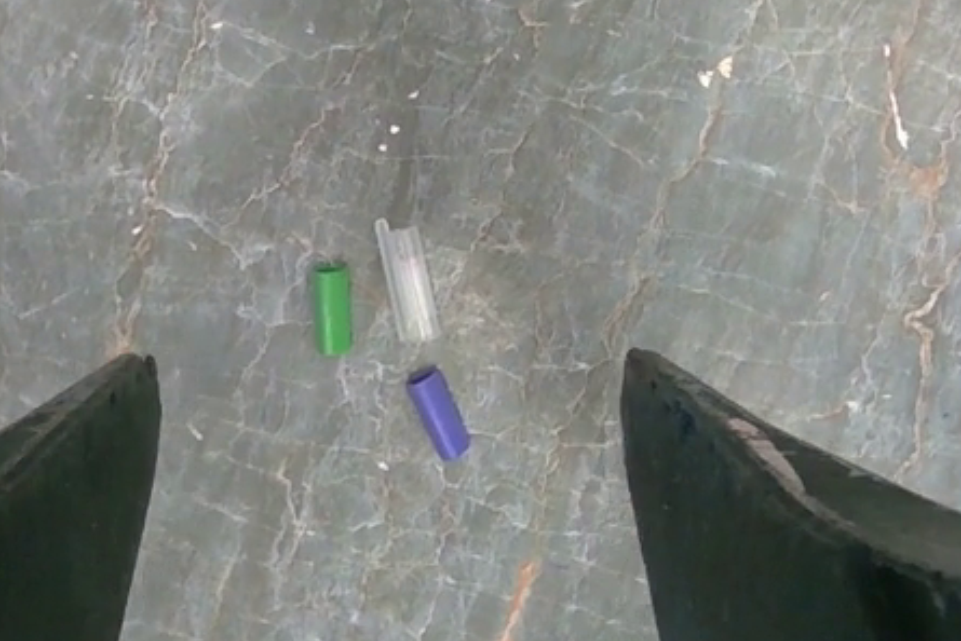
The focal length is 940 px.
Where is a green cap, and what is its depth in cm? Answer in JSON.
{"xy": [329, 281], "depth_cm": 32.4}
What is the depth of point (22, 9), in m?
0.336
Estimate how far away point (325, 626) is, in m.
0.356
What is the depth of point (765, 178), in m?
0.306
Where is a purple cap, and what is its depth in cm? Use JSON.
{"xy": [432, 400], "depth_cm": 32.5}
